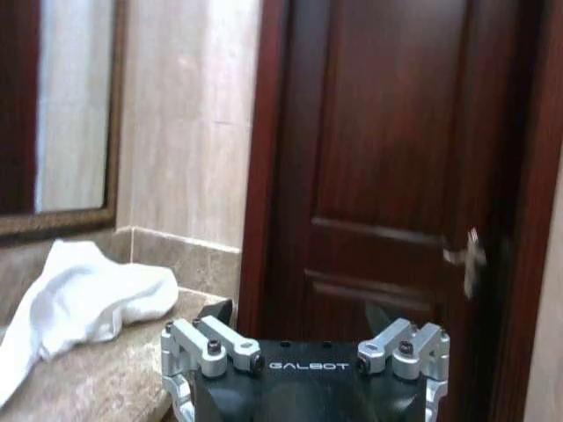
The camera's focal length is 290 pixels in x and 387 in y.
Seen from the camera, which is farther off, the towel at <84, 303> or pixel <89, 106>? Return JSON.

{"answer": "pixel <89, 106>"}

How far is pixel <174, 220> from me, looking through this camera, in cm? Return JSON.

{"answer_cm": 93.5}

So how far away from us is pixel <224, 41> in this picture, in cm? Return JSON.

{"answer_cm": 89.7}

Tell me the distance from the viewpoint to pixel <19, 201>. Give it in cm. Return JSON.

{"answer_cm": 102.9}

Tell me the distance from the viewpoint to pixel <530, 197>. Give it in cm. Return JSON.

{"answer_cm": 75.3}

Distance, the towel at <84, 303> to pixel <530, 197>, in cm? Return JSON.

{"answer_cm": 109.2}

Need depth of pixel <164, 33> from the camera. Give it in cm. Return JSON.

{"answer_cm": 92.3}

